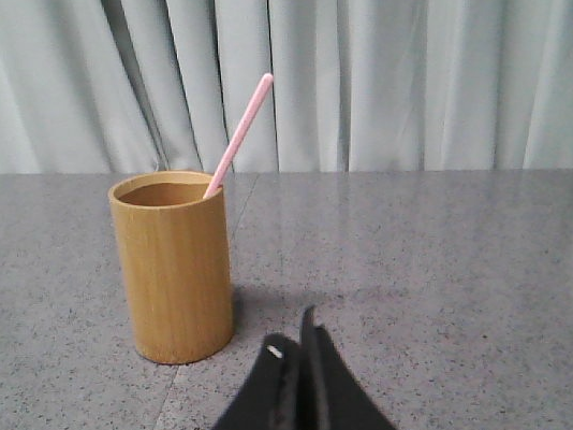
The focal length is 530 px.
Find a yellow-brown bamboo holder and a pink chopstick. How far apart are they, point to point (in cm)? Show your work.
Yellow-brown bamboo holder: at (170, 229), depth ~ 35.8 cm
Pink chopstick: at (265, 83), depth ~ 36.2 cm
Offset in the image plane ~ 11.9 cm
Depth offset = 36.2 - 35.8 = 0.4 cm
Total distance = sqrt(offset in the image plane**2 + depth offset**2) = sqrt(11.9**2 + 0.4**2) = 11.9 cm
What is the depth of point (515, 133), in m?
0.775
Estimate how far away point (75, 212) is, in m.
0.698
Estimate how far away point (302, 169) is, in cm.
82.0
